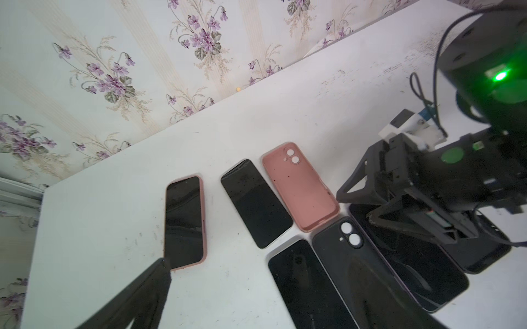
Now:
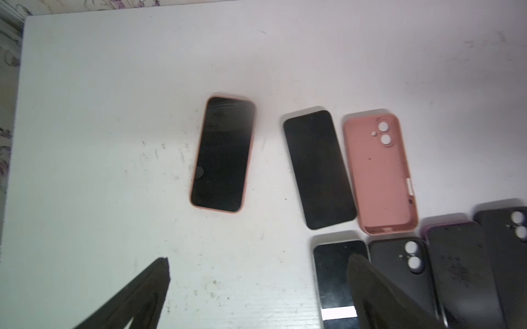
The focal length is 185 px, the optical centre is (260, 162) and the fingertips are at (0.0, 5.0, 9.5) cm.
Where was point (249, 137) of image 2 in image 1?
[199, 199]
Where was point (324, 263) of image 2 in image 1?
[280, 272]
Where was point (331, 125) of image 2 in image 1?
[253, 167]
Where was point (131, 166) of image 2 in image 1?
[118, 260]
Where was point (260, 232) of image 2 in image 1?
[225, 270]
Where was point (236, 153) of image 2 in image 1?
[191, 214]
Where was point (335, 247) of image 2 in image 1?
[285, 254]
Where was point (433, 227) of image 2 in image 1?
[351, 204]
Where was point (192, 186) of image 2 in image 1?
[164, 255]
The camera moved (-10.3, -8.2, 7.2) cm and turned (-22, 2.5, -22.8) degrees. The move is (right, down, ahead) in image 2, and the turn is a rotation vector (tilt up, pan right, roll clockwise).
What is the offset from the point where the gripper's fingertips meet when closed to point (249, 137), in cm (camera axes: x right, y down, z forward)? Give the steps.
Same point in image 1: (199, 199)
Lens distortion: small
Corrected for the turn = (199, 199) rotated by (22, -2.5, 22.8) degrees = (193, 99)
Shift in x = 193 − 249 = -56 px
Pixels from centre = 193 − 260 = -67 px
Depth = (focal length × move right − pixels from centre × move ahead) ÷ shift = (185 × (-10.3) − (-67) × 7.2) ÷ (-56) = (-1905.5 − (-482.4)) ÷ (-56) = -1423.1 ÷ (-56) = 25.4 cm
Right of the camera ≈ -1.5 cm
Down from the camera ≈ -3.2 cm
Offset = (right, down, depth) − fingertips = (-1.5, -3.2, 25.4) − (0.0, 5.0, 9.5) = (-1.5, -8.2, 15.9) cm
Between the fingers? no
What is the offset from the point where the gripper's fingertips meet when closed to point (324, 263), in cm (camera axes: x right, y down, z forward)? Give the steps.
Same point in image 1: (280, 272)
Lens distortion: small
Corrected for the turn = (280, 272) rotated by (22, -2.5, 22.8) degrees = (244, 190)
Shift in x = 244 − 324 = -80 px
Pixels from centre = 244 − 260 = -16 px
Depth = (focal length × move right − pixels from centre × move ahead) ÷ shift = (185 × (-10.3) − (-16) × 7.2) ÷ (-80) = (-1905.5 − (-115.2)) ÷ (-80) = -1790.3 ÷ (-80) = 22.4 cm
Right of the camera ≈ 7.9 cm
Down from the camera ≈ 11.4 cm
Offset = (right, down, depth) − fingertips = (7.9, 11.4, 22.4) − (0.0, 5.0, 9.5) = (7.9, 6.4, 12.9) cm
Between the fingers? no
